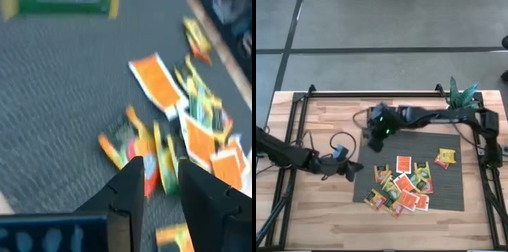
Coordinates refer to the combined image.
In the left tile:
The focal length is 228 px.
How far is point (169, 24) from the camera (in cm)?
38.9
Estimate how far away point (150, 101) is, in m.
0.28
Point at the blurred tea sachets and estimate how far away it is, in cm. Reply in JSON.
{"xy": [159, 84], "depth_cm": 29.9}
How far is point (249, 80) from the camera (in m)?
0.57
